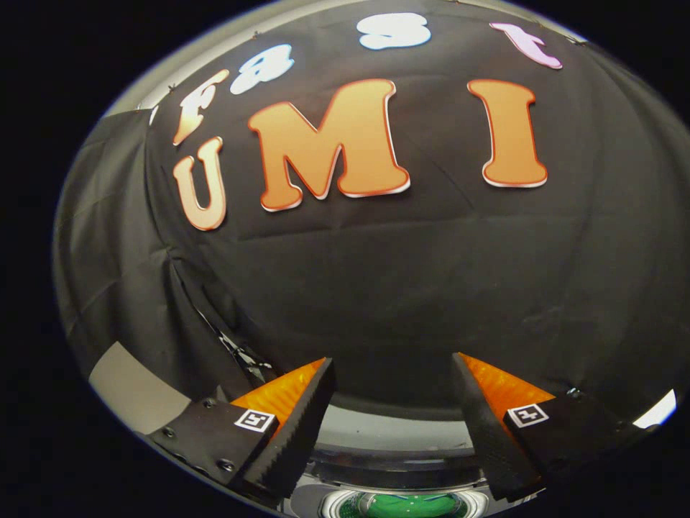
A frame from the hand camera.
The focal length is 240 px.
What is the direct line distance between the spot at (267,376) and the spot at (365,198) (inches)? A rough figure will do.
Around 49 inches.
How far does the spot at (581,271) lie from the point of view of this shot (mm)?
Estimated at 385 millimeters.
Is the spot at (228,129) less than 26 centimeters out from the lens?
no
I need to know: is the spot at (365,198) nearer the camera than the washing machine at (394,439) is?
yes
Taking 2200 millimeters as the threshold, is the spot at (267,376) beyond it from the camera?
no
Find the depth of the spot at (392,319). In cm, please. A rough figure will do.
It's about 62 centimeters away.
